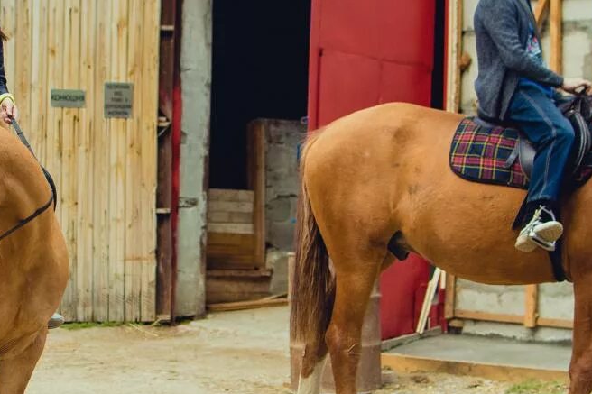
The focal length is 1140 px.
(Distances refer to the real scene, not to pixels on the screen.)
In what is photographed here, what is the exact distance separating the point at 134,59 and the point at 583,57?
15.0 ft

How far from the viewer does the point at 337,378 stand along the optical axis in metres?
6.36

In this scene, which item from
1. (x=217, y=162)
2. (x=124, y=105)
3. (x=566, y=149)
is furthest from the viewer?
(x=217, y=162)

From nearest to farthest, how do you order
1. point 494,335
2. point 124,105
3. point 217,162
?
point 494,335 < point 124,105 < point 217,162

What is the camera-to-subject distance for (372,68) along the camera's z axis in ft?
31.3

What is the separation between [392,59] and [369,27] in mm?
383

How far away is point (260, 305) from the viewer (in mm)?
13149

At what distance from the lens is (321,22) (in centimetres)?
911

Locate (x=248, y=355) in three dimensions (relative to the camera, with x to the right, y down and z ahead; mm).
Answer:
(-421, 1409, 10122)

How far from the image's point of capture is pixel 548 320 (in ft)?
30.5

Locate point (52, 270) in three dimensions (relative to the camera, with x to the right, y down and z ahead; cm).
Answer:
(-97, 30, 452)

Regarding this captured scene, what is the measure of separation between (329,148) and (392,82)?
334 centimetres

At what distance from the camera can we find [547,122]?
5.91 m

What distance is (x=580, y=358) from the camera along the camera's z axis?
5964 mm

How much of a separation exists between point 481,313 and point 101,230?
4046 millimetres

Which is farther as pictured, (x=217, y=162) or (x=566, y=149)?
(x=217, y=162)

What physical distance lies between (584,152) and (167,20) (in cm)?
676

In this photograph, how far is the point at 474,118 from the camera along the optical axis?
6.38 metres

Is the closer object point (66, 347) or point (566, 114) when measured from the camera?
point (566, 114)

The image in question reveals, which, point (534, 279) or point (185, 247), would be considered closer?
point (534, 279)

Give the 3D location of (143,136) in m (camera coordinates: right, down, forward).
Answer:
(-1.55, -0.62, 11.62)

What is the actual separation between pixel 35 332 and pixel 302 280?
2445 mm

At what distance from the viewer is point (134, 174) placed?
37.9ft
